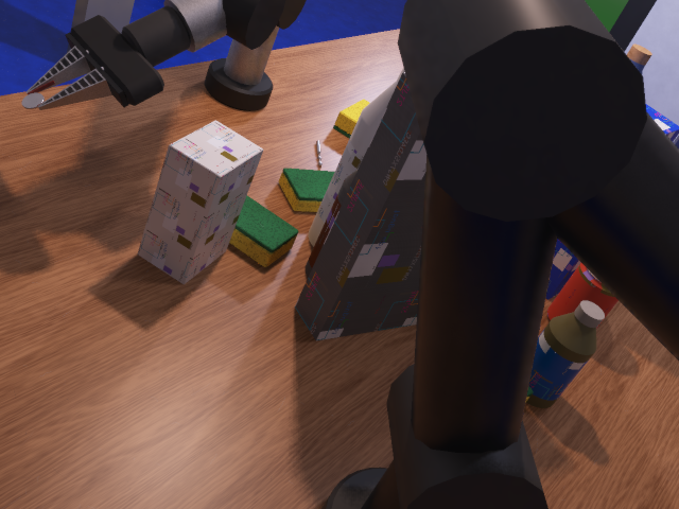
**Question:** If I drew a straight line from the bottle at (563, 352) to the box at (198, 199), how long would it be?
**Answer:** 0.433 meters

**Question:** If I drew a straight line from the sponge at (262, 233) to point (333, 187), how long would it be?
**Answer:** 0.106 meters

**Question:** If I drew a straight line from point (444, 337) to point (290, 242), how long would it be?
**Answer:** 0.495 meters

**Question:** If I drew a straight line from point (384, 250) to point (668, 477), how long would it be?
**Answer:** 0.439 meters

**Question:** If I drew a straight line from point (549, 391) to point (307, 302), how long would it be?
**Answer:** 0.299 meters

